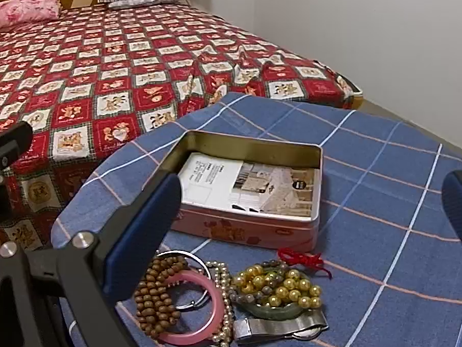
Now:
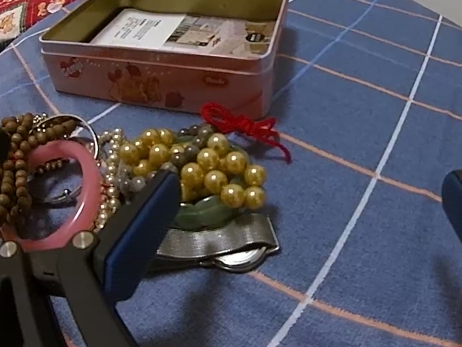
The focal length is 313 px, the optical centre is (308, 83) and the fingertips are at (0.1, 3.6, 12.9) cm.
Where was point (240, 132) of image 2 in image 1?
[302, 264]
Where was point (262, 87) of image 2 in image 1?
[313, 234]
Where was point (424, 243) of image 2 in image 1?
[411, 321]
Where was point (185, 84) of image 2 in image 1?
[262, 233]
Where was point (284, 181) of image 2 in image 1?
[329, 289]
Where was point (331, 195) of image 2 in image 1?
[357, 296]
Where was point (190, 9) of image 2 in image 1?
[246, 157]
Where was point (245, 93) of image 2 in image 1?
[302, 238]
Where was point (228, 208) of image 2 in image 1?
[301, 308]
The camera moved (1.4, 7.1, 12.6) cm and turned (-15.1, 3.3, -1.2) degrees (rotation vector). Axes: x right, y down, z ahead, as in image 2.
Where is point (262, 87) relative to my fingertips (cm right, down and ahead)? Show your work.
In image 1: (313, 234)
Lens distortion: too large to triangulate
Depth by eye ≈ 20.3 cm
Right of the camera = (x - centre x) * depth / focal length = (262 - 308) * 20.3 / 313 = -3.0 cm
Down from the camera = (y - centre y) * depth / focal length = (87 - 83) * 20.3 / 313 = 0.3 cm
Offset = (right, down, depth) - fingertips = (-3.0, 0.3, 20.3) - (0.1, 3.6, 12.9) = (-3.1, -3.3, 7.4) cm
Between the fingers? no
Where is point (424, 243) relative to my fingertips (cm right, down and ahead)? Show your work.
In image 1: (411, 321)
Lens distortion: too large to triangulate
Depth by eye ≈ 14.6 cm
Right of the camera ≈ 6.3 cm
Down from the camera ≈ 8.7 cm
Offset = (right, down, depth) - fingertips = (6.3, 8.7, 14.6) - (0.1, 3.6, 12.9) = (6.2, 5.1, 1.7) cm
Between the fingers? no
